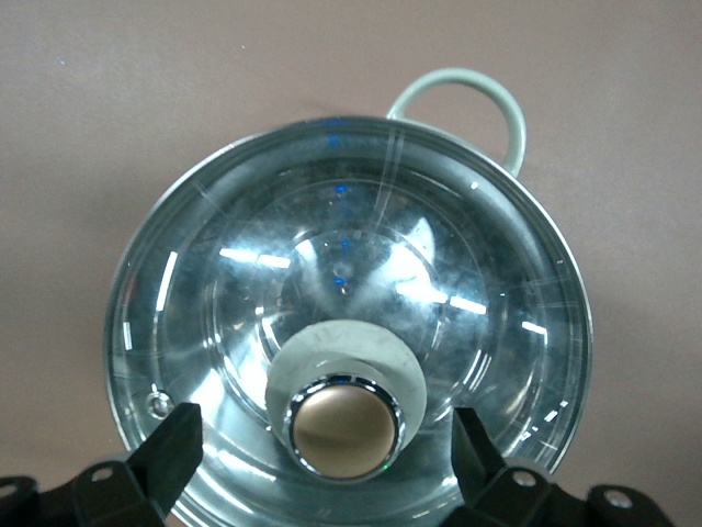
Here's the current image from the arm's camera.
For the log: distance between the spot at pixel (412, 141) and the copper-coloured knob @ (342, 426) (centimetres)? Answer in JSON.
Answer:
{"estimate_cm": 12.6}
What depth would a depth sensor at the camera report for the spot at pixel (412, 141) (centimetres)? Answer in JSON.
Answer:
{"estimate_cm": 19.4}
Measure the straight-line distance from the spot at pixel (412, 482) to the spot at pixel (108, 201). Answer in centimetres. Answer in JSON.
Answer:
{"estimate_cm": 29.5}
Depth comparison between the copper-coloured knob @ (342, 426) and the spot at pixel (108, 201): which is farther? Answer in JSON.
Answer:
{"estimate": "spot at pixel (108, 201)"}
